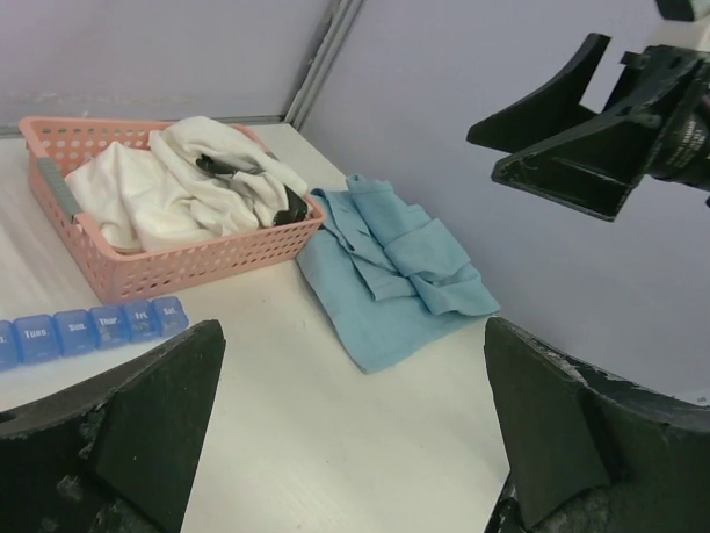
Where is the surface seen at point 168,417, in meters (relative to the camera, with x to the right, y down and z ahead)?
(-0.044, 0.036, 0.106)

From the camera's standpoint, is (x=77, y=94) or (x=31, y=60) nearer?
(x=31, y=60)

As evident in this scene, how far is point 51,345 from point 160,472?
34.5cm

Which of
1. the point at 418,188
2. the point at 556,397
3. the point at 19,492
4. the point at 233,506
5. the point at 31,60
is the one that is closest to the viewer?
the point at 19,492

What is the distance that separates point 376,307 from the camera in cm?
64.4

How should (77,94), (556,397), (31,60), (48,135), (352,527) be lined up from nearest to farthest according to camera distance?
1. (556,397)
2. (352,527)
3. (48,135)
4. (31,60)
5. (77,94)

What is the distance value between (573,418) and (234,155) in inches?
20.65

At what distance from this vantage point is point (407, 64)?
2.701ft

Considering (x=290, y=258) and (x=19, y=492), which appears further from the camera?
(x=290, y=258)

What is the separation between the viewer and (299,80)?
0.94 m

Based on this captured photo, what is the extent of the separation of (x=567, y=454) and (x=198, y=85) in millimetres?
803

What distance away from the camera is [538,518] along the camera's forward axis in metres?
0.10

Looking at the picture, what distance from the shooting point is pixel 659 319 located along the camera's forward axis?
2.373 ft

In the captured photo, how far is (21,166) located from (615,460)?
2.064ft

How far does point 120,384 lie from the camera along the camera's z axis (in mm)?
91

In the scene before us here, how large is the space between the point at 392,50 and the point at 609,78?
1.216 feet

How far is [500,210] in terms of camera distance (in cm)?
81.0

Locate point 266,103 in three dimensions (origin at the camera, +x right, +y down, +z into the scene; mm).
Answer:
(-180, -329, 918)

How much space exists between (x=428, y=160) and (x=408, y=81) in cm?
14.8

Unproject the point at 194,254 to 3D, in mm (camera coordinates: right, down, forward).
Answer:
(-166, -12, 468)

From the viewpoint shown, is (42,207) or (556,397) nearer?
(556,397)

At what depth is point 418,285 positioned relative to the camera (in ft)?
2.32

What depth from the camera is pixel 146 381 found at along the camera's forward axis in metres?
0.10
